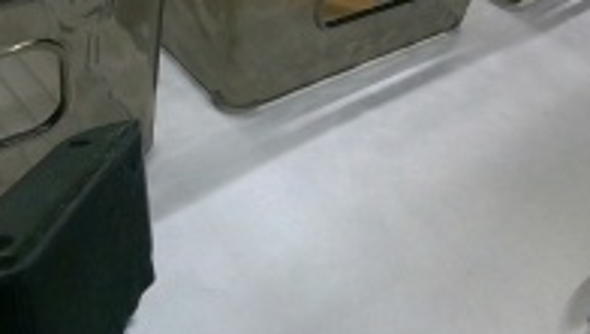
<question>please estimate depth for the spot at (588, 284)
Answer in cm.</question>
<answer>22.3 cm or so.</answer>
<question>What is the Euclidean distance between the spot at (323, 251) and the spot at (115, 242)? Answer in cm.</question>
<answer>Roughly 13.3 cm.</answer>
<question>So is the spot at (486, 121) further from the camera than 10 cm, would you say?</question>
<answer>Yes.</answer>
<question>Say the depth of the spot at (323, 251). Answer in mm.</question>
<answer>214 mm.</answer>
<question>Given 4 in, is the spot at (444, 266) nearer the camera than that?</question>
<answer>No.</answer>
